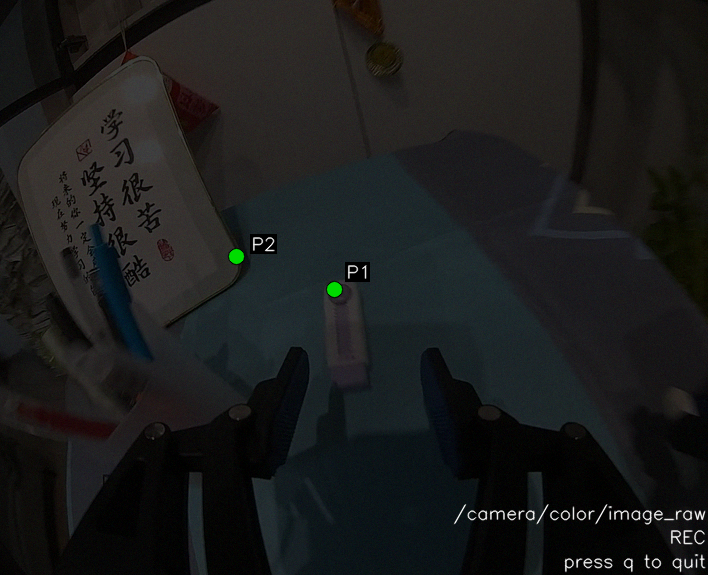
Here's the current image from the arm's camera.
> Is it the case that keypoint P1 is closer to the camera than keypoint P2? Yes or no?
Yes.
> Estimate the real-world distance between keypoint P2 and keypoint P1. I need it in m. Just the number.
0.101
